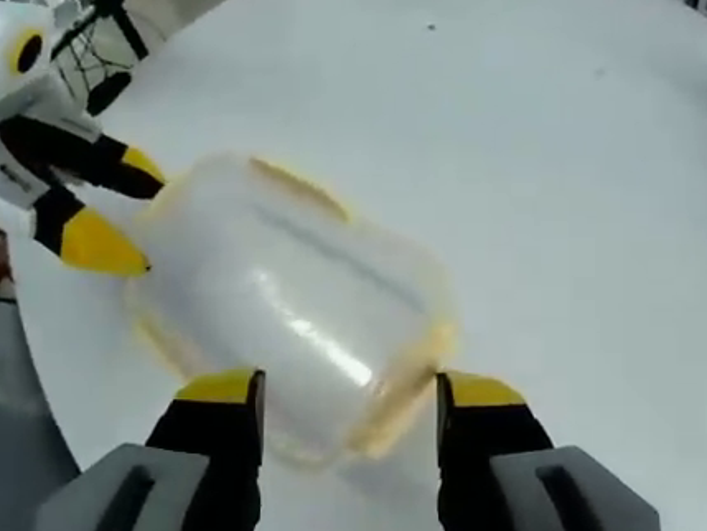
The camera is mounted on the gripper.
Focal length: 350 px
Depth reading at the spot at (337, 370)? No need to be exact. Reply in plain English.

20 centimetres, roughly.

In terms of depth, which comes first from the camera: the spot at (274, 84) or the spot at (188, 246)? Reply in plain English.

The spot at (188, 246) sits closer.

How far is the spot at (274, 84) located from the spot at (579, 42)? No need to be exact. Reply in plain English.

Roughly 38 centimetres in a straight line.

